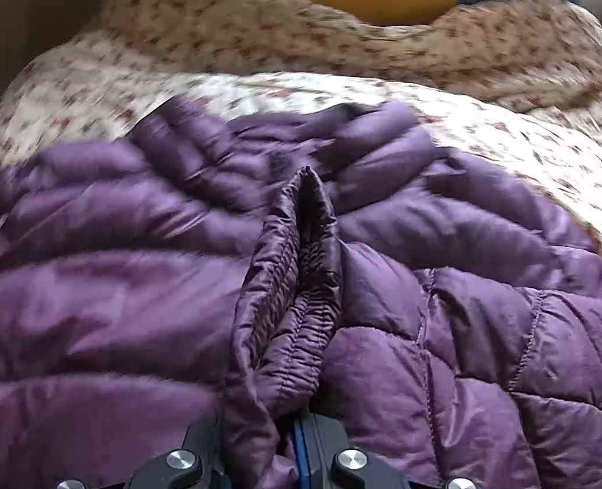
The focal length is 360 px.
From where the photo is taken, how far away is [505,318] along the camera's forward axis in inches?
5.00

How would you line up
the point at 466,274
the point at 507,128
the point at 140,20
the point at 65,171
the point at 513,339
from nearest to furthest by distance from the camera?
the point at 513,339 < the point at 466,274 < the point at 65,171 < the point at 507,128 < the point at 140,20

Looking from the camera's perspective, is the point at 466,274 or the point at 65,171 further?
the point at 65,171

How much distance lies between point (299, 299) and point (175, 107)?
16.9 cm

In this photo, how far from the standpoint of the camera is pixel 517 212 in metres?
0.175

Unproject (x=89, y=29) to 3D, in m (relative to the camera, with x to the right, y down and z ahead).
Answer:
(-0.430, -0.498, 0.585)

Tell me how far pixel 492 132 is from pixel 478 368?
383 mm

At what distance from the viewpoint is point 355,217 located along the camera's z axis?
6.81 inches

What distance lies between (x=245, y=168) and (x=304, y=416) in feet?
0.455

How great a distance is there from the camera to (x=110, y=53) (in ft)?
1.789

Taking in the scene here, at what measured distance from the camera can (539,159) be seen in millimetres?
370

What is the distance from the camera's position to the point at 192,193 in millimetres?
179

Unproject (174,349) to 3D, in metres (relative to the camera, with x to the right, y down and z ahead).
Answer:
(-0.049, 0.040, 0.130)

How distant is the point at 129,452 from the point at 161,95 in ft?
1.429

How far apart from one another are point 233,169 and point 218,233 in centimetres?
4.0

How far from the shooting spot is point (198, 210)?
174mm

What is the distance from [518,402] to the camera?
0.372 ft

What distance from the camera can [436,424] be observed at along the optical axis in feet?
0.335

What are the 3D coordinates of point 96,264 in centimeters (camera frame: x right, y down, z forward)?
(-9.3, 0.7, 14.6)

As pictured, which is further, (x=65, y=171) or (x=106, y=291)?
(x=65, y=171)

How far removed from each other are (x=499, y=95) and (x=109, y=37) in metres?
0.795

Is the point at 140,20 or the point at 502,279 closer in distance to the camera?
the point at 502,279

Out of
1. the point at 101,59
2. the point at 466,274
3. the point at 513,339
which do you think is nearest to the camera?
the point at 513,339
